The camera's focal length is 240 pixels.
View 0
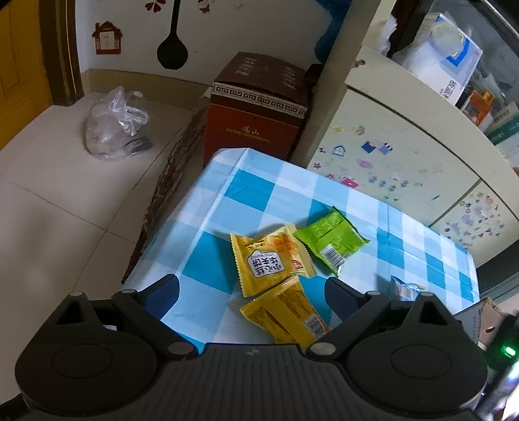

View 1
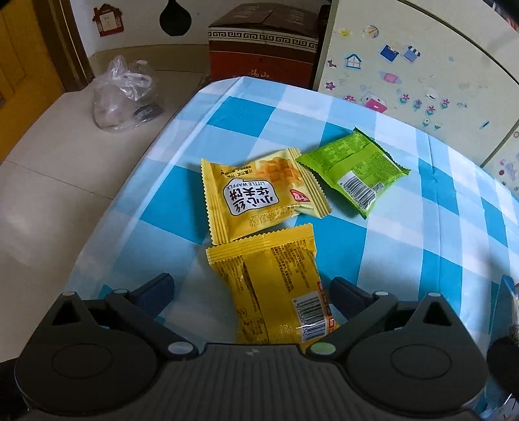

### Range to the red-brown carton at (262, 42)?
35.3 centimetres

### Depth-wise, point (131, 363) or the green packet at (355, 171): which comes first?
point (131, 363)

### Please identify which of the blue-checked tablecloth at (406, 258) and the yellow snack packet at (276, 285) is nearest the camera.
the yellow snack packet

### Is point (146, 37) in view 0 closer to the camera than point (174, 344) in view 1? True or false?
false

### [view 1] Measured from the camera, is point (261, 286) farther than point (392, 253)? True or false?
false

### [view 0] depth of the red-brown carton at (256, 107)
47.3 centimetres

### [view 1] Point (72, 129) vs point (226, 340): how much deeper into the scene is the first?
48.8 centimetres

